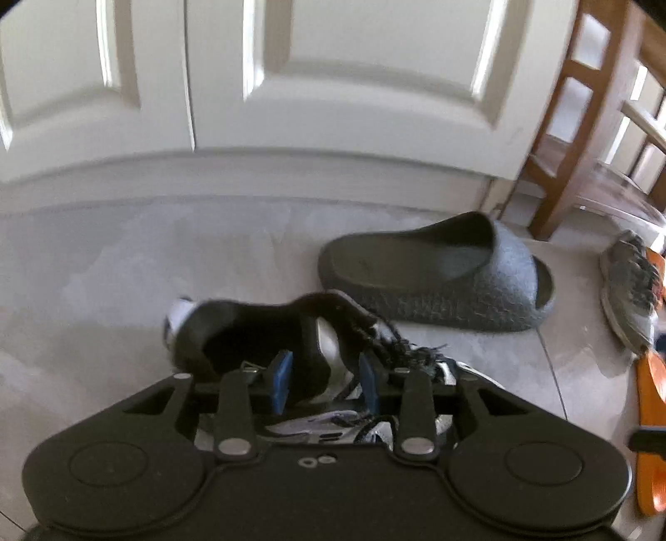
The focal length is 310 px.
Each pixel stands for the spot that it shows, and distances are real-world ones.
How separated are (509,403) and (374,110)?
0.985 feet

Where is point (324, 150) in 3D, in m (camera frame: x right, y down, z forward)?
(-0.011, -0.148, 0.320)

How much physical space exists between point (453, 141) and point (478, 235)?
0.12 meters

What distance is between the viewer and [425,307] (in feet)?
0.96

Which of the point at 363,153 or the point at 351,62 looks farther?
the point at 363,153

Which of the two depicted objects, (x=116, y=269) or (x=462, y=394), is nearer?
(x=462, y=394)

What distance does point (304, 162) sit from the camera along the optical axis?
335 millimetres

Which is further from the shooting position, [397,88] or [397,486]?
[397,88]

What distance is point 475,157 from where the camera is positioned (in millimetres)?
325

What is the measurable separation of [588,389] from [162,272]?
532mm

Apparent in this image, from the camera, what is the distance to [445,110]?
0.28 meters

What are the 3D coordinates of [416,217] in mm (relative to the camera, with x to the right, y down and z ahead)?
(113, -92, 409)

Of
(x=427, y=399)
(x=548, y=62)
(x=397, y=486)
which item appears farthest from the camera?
(x=548, y=62)

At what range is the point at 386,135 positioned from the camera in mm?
307

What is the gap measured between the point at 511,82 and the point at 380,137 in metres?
0.17

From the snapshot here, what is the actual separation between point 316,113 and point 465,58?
0.552 feet

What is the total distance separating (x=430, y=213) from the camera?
0.41 meters

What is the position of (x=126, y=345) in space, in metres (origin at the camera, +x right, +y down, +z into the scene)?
(-0.211, 0.061, 0.261)

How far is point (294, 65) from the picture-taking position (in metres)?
0.24

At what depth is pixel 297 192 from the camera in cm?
37.7

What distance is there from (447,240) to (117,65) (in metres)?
0.40

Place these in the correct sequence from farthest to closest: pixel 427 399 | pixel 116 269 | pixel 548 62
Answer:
pixel 116 269 → pixel 548 62 → pixel 427 399

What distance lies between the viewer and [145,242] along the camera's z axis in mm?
344
